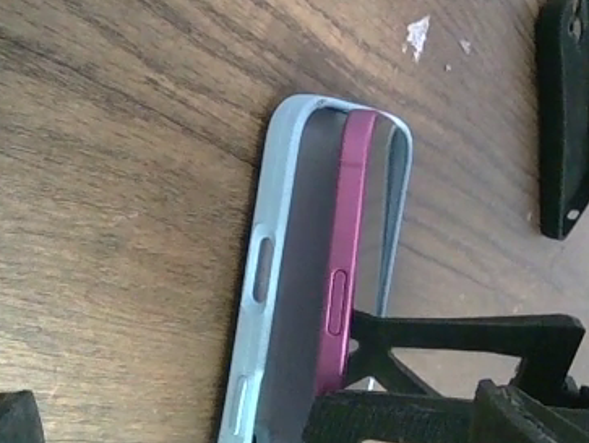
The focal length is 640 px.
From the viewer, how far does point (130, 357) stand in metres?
0.169

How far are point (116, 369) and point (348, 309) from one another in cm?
6.5

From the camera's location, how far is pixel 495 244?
0.353m

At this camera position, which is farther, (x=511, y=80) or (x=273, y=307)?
(x=511, y=80)

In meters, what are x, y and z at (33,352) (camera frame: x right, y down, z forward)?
(-0.061, 0.031, 0.145)

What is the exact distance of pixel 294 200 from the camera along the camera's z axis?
184 millimetres

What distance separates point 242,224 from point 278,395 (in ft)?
0.179

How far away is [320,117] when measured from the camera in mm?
193

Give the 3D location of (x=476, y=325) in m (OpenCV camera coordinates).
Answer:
(0.064, 0.036, 0.230)

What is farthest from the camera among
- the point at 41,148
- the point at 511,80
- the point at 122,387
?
the point at 511,80

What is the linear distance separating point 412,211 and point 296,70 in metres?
0.100

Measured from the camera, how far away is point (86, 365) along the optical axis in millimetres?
158

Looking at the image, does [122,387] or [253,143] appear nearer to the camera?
[122,387]

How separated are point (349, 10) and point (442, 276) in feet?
0.480

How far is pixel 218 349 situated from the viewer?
0.641 ft

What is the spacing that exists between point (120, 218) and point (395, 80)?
129 millimetres

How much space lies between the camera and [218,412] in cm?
20.2

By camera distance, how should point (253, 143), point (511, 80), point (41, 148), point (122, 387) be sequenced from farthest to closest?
point (511, 80)
point (253, 143)
point (122, 387)
point (41, 148)

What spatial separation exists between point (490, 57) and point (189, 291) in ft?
0.653

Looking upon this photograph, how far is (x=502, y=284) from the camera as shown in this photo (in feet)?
1.226

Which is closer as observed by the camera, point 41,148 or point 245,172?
point 41,148

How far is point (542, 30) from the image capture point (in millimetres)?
336

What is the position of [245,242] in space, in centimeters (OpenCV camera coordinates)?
(-1.5, 0.6, 19.4)
